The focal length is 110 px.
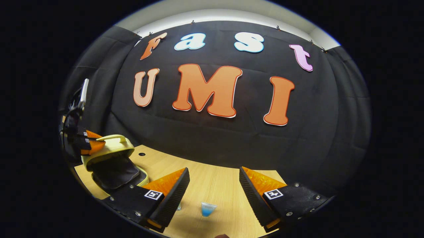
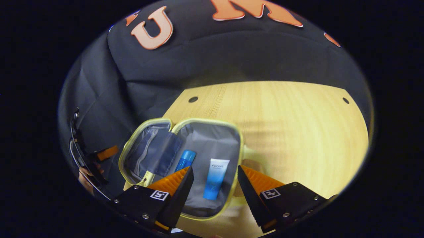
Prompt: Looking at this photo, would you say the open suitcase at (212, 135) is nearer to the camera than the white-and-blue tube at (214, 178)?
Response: No.

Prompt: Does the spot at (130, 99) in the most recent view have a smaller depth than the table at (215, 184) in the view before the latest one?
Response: No.

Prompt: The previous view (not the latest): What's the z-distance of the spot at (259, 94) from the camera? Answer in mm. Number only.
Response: 492

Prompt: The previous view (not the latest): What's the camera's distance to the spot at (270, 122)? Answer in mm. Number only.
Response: 507

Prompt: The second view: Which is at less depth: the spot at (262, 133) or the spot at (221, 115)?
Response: spot at (262, 133)

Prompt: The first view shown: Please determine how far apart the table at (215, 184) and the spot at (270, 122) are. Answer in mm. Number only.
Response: 470

